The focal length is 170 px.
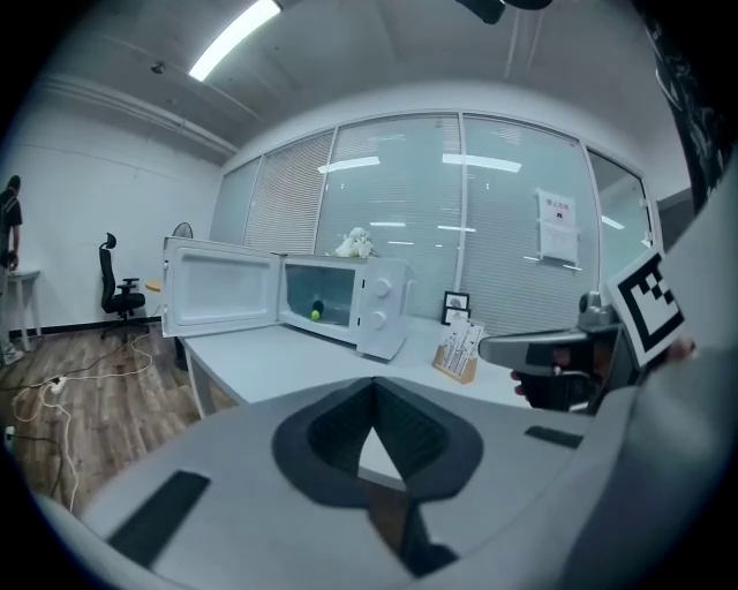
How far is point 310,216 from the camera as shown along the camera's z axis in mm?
1361

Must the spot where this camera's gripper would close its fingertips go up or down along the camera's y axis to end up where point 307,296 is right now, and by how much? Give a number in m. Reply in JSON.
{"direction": "up", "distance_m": 0.044}

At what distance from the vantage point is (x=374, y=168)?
116.4cm

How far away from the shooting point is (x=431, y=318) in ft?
3.510

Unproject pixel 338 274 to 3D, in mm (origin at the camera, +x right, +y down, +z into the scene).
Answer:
(-141, -86, 749)

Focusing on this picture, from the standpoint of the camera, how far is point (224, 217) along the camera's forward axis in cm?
187.8

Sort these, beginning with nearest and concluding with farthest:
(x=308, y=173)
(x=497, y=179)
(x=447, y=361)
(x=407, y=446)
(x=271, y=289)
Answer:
(x=407, y=446)
(x=447, y=361)
(x=271, y=289)
(x=497, y=179)
(x=308, y=173)

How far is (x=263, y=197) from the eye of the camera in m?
1.586

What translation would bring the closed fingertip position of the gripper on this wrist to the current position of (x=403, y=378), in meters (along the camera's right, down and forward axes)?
(0.061, 0.128, 0.239)

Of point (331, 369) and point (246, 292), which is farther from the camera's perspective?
point (246, 292)

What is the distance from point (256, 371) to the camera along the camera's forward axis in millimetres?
287

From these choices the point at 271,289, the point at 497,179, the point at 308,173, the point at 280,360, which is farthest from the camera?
the point at 308,173

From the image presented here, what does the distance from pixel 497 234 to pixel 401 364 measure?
1034 millimetres

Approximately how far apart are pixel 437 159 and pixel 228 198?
2626 mm

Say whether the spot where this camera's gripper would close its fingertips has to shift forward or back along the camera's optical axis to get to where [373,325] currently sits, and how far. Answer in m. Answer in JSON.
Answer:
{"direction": "forward", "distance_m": 0.298}

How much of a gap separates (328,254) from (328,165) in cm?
82.6

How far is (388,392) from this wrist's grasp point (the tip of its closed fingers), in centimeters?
2.0

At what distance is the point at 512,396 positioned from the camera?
27.3cm

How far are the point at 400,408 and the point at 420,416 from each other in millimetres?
14

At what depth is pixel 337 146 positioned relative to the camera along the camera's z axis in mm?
1273

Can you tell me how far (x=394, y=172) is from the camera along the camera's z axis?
1.112 m

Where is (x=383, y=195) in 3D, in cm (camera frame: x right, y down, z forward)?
(9.1, -71.4, 114.7)

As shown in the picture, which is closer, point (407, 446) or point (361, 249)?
point (407, 446)

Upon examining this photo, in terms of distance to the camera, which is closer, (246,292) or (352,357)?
(352,357)

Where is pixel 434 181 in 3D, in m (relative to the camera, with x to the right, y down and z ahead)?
(0.432, -0.772, 1.025)

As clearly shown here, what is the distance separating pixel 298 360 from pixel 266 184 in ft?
6.802

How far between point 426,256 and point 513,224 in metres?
0.620
